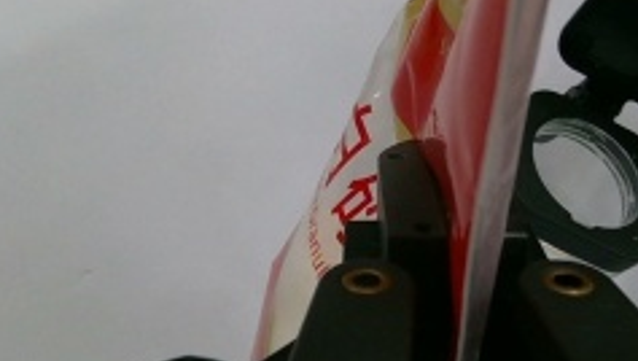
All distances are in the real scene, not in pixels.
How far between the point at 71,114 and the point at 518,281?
0.889 feet

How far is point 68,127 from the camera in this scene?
0.293 meters

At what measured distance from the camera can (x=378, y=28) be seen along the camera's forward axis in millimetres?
377

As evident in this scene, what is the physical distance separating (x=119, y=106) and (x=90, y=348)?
0.122 meters

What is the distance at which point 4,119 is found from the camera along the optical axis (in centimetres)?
28.8

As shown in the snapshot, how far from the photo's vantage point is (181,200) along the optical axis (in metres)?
0.288

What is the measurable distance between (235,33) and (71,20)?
0.284 feet

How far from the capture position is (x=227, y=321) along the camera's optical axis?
264 mm

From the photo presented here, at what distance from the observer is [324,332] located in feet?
0.218

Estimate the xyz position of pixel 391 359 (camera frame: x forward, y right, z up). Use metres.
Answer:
(0.061, 0.008, -0.019)

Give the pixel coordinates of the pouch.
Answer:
(461, 127)

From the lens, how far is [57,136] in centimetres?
29.0

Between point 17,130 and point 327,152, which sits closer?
point 17,130

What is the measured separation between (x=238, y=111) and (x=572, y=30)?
173mm

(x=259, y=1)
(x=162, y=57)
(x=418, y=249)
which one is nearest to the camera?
(x=418, y=249)

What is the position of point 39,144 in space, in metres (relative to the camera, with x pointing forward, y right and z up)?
(0.285, -0.130, 0.017)

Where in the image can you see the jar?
(588,181)

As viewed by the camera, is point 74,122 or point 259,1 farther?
point 259,1

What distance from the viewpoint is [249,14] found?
35.7 cm
